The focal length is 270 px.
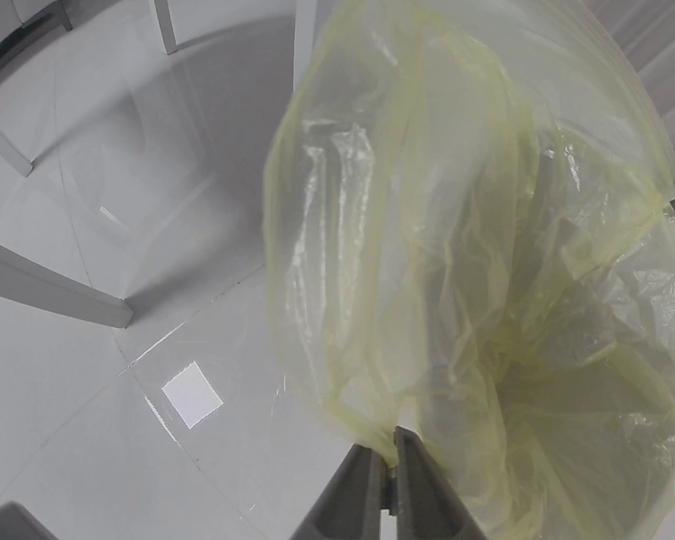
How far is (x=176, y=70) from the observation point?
1.311 feet

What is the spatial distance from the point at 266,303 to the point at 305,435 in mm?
150

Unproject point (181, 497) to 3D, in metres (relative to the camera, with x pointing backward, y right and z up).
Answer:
(-0.220, -0.179, -0.238)

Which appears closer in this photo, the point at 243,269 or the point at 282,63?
the point at 243,269

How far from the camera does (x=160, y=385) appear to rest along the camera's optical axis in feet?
0.855

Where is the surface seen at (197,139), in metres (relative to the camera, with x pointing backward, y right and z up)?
(-0.358, -0.204, 0.187)

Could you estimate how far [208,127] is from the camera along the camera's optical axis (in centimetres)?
36.6

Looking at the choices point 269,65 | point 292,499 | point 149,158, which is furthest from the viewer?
point 269,65

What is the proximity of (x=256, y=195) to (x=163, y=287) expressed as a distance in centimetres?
15.7

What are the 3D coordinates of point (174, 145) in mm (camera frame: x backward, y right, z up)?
(-351, -236, 178)

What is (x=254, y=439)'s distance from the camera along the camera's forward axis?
10.01 inches

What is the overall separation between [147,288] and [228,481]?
0.754ft

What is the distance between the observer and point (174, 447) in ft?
0.783

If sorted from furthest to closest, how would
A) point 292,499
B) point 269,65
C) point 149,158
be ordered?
point 269,65 > point 149,158 > point 292,499

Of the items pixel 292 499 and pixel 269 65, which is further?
pixel 269 65

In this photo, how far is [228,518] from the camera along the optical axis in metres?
0.220

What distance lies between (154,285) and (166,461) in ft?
0.637

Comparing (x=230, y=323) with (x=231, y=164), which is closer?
(x=230, y=323)

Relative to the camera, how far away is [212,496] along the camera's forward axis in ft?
0.741

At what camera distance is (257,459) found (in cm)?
24.7

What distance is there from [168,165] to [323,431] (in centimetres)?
39.0

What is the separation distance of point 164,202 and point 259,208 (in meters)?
0.128

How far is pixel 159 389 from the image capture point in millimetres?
259
